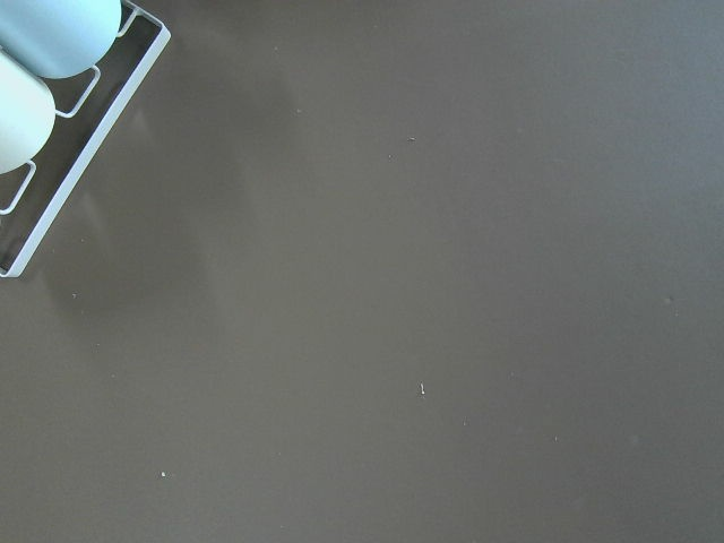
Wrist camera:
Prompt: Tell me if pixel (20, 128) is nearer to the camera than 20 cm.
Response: Nope.

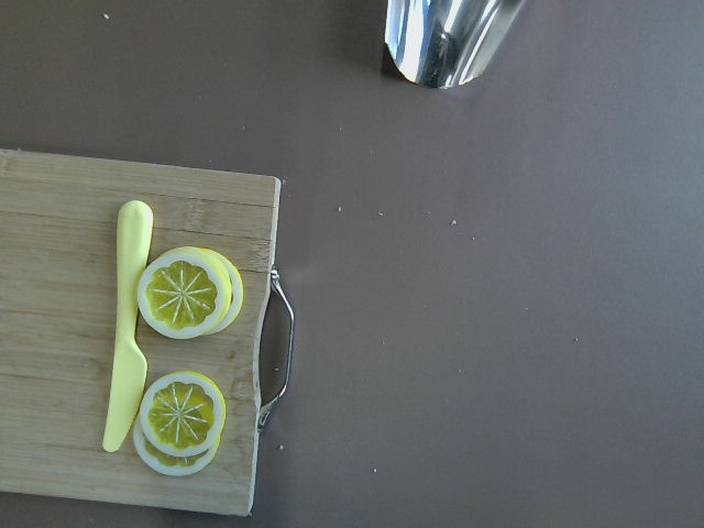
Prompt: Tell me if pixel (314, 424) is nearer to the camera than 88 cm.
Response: Yep.

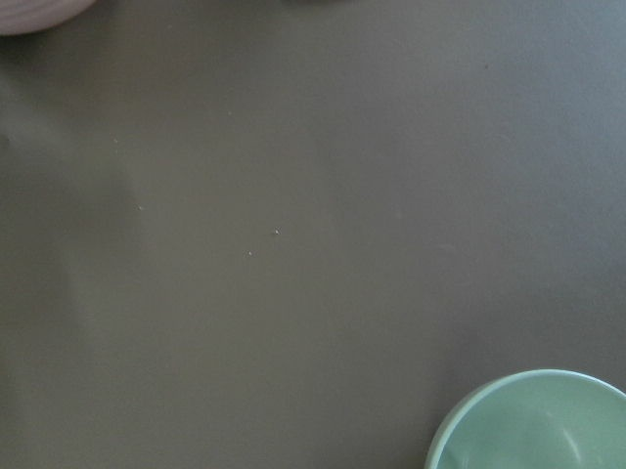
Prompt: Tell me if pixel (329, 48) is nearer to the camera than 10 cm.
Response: Nope.

